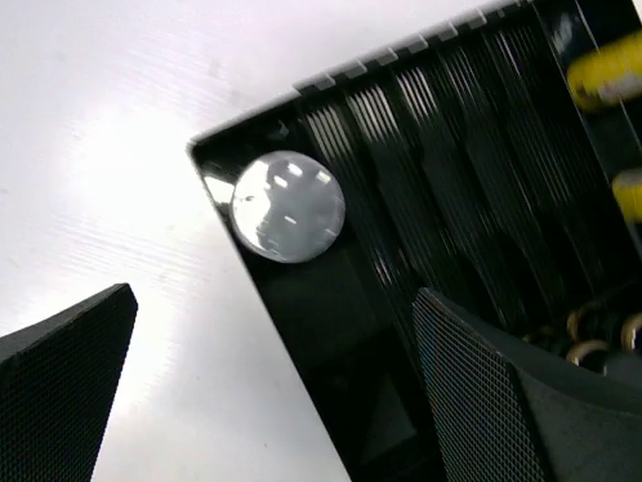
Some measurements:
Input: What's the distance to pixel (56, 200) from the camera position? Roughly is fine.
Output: 39 cm.
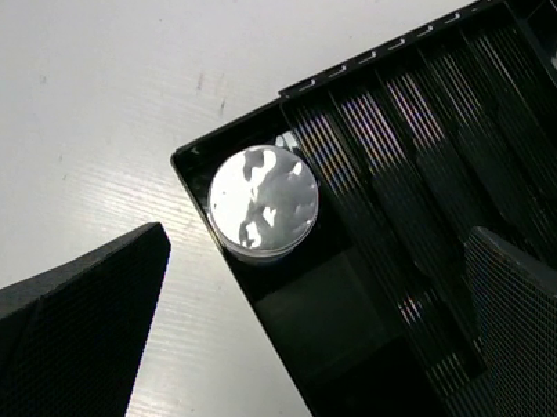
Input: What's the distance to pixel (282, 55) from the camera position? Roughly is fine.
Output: 46 cm.
